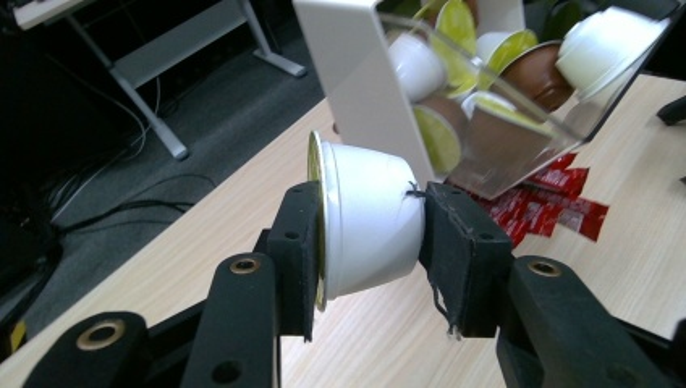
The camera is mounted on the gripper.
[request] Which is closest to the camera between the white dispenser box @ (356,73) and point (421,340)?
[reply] the white dispenser box @ (356,73)
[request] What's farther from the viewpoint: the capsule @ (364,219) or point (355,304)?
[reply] point (355,304)
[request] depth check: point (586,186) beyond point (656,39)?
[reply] yes
